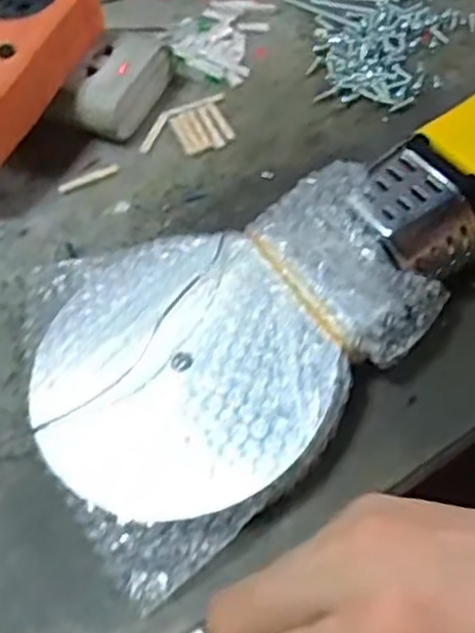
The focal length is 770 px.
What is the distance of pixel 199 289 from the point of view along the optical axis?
0.310 metres

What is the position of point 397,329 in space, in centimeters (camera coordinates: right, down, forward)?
(6.1, 0.5, 29.2)

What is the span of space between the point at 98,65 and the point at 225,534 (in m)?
0.249

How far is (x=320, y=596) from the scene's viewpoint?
203 millimetres

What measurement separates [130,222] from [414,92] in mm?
167

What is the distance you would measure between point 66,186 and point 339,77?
0.517 ft

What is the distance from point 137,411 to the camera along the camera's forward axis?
28.9cm

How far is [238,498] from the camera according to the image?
263 mm

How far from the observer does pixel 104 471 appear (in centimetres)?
27.8

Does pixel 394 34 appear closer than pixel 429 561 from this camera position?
No

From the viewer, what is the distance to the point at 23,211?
37.8cm

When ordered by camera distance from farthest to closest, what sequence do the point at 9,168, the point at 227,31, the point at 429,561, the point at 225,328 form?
the point at 227,31, the point at 9,168, the point at 225,328, the point at 429,561

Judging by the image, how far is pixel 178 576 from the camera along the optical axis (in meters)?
0.264

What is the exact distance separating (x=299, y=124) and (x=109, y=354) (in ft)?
0.568

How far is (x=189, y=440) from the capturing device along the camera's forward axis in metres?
0.280

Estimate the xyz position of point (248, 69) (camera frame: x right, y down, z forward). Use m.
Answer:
(0.006, -0.138, 0.425)

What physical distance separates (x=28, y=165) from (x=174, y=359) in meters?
0.171

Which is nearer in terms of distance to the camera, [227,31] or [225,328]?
[225,328]

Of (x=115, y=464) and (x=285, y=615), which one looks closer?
(x=285, y=615)

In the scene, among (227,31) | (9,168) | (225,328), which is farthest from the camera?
(227,31)

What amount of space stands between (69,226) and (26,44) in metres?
0.086

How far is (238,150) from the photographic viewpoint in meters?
0.390

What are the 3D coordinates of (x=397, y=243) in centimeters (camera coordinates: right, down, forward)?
(6.2, -2.8, 29.7)
